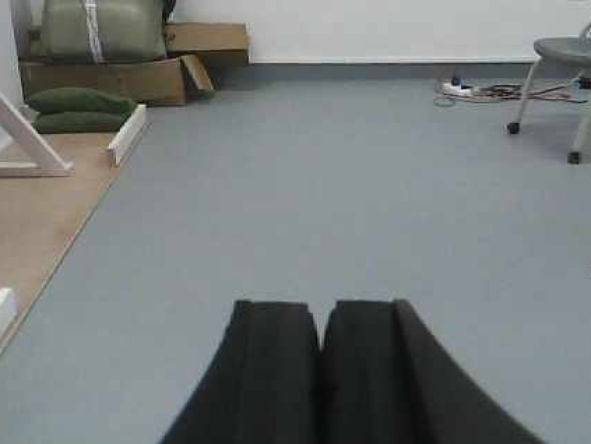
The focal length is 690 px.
How far away from the viewer does pixel <282, 81> sit?
Roughly 4.06 meters.

Who's farther from the camera here, pixel <185, 422> or pixel <493, 84>?
Pixel <493, 84>.

Need to know the nearer one: pixel <495, 90> or pixel <91, 263>.
Pixel <91, 263>.

How far is pixel <133, 11> from me, looking through this camera?
Roughly 3.44 meters.

Report the depth value at pixel <343, 129>.
Roughly 3.22 meters.

